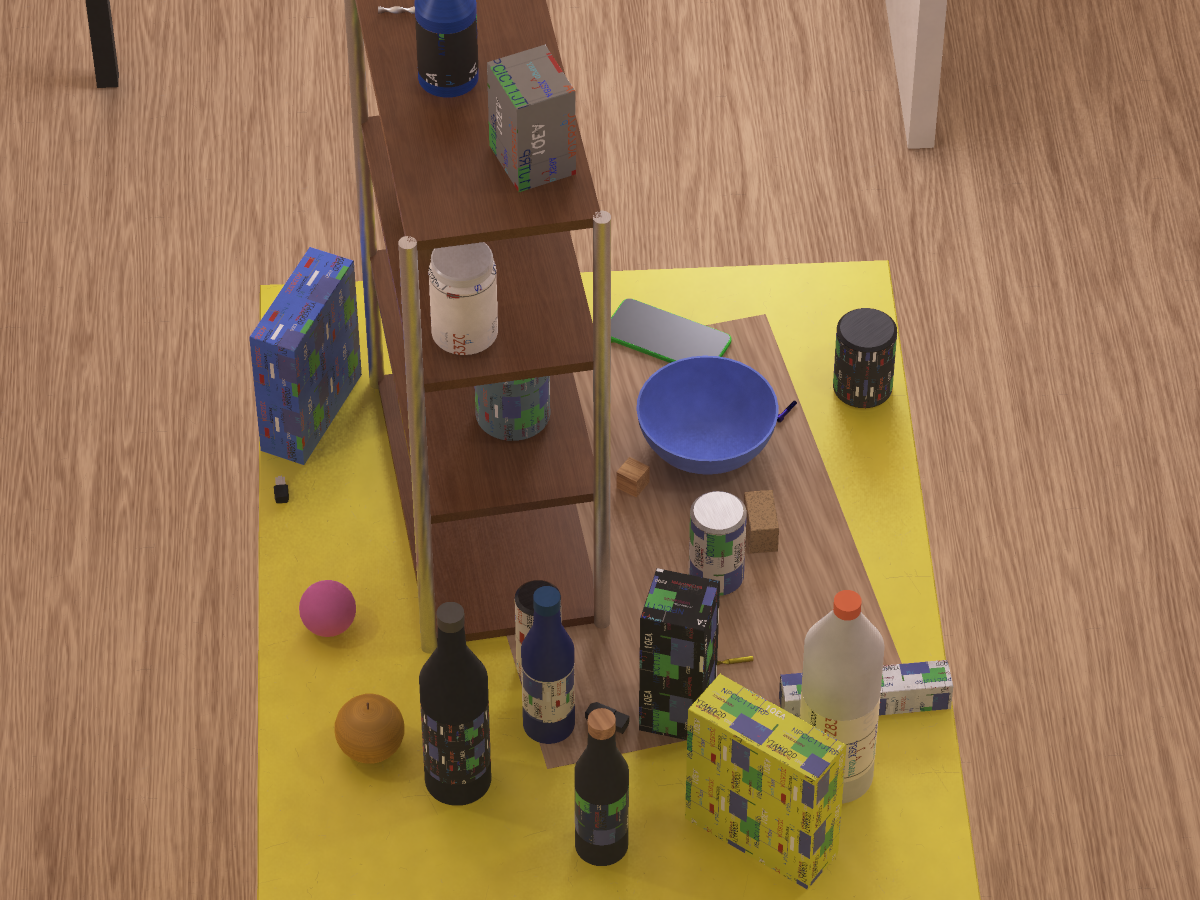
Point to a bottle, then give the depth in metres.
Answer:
[845,686], 4.253 metres

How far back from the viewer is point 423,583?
4.462 meters

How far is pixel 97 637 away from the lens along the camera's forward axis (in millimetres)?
5346

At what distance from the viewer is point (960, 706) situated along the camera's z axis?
526.7cm

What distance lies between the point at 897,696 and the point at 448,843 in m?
0.544

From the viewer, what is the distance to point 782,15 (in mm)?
6178

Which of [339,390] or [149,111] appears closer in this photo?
[339,390]

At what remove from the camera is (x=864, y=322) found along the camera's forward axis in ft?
15.612

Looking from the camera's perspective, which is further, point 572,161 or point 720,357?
point 720,357

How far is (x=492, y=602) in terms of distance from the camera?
459.1 cm

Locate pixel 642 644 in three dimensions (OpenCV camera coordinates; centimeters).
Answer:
(4.8, 21.8, 436.3)

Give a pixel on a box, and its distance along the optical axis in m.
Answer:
(764, 781), 4.248 m

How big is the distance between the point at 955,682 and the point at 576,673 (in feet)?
2.996

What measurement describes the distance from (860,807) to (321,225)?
1.785 m

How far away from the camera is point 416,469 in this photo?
4.313m

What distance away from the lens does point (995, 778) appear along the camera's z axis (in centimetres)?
518.7

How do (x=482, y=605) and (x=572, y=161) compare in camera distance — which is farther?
(x=482, y=605)

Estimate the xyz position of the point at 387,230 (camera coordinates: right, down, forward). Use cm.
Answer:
(-23.9, -24.7, 437.8)

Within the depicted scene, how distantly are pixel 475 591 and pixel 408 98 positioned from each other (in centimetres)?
68.1
